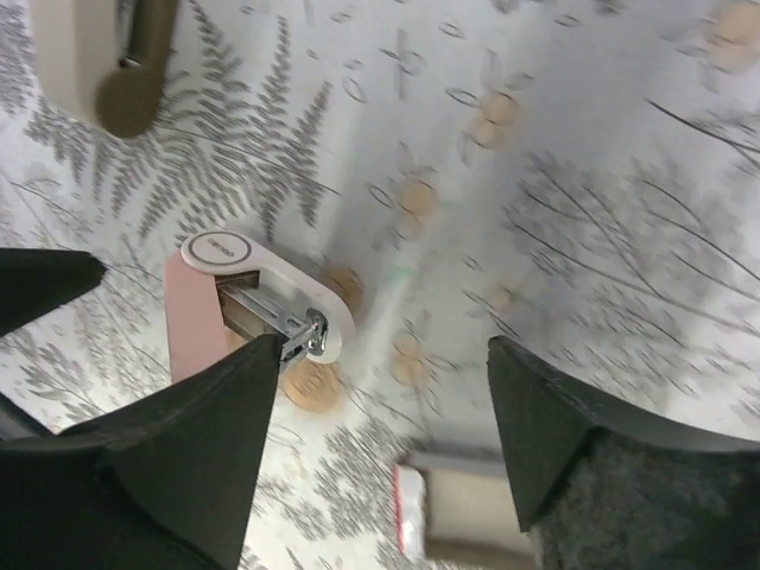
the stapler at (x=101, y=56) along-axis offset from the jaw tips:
8 centimetres.
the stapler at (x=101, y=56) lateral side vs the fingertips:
Left.
